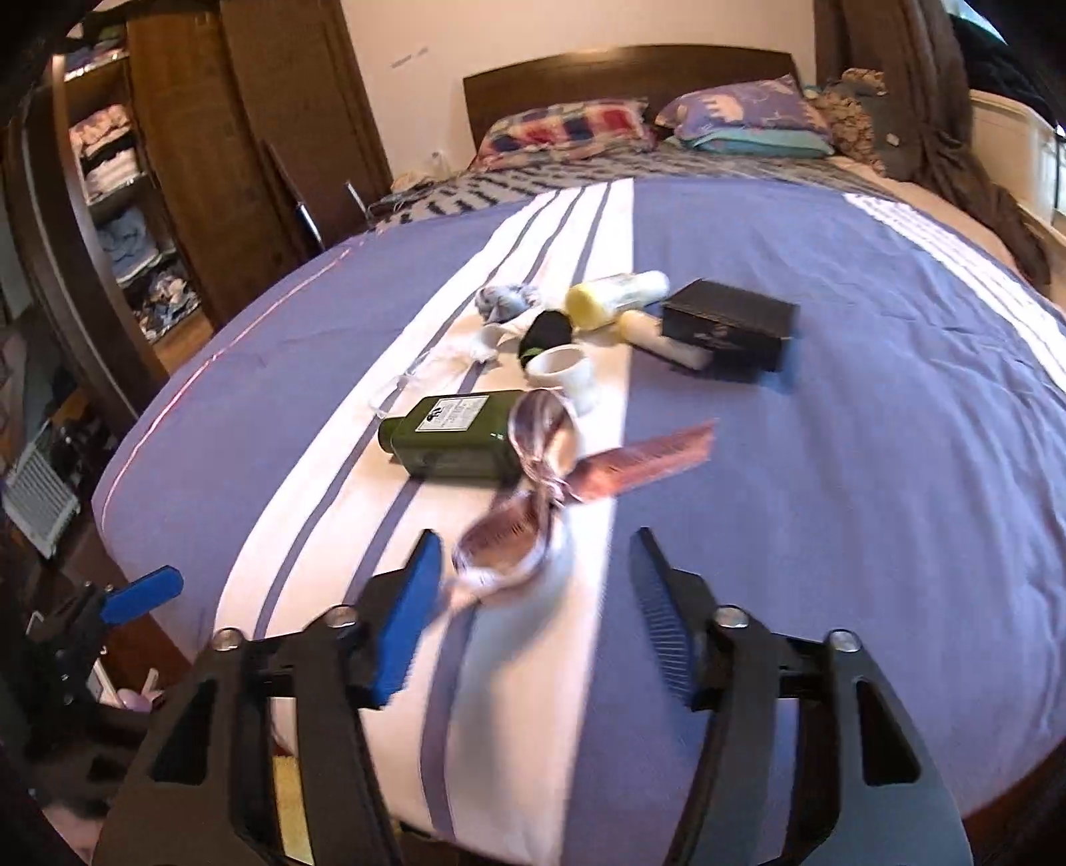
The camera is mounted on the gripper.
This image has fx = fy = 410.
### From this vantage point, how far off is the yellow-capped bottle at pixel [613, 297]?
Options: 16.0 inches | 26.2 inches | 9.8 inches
9.8 inches

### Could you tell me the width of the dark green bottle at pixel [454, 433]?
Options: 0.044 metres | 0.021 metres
0.044 metres

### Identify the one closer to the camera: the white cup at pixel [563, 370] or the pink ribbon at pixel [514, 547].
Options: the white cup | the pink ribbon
the pink ribbon

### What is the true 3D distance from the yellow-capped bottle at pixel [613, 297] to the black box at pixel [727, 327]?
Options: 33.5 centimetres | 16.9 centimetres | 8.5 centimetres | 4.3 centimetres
8.5 centimetres

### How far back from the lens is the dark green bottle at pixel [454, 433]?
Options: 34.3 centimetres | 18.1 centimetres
18.1 centimetres

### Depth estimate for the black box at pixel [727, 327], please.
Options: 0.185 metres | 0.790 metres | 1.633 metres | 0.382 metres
0.185 metres

